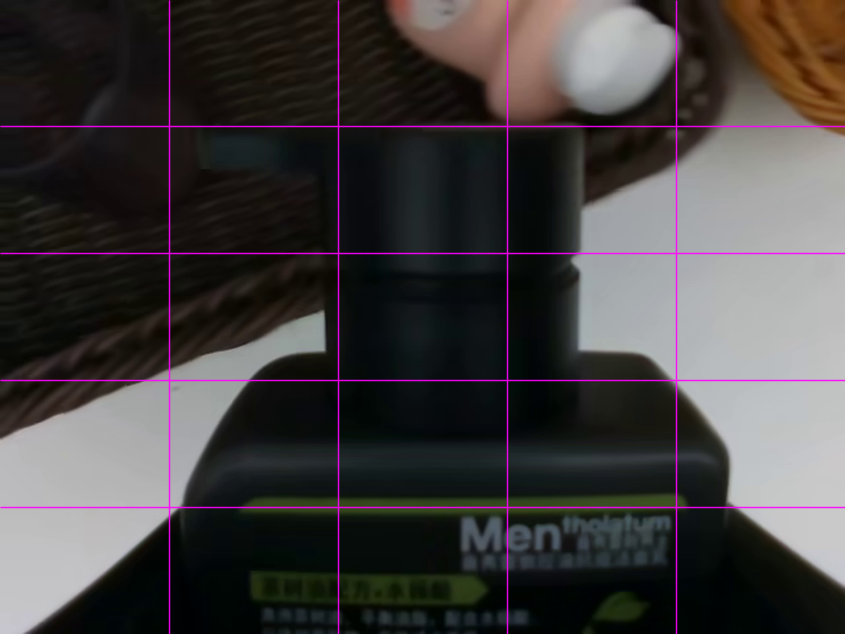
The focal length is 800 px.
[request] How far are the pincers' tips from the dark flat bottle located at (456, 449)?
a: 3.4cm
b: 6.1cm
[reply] a
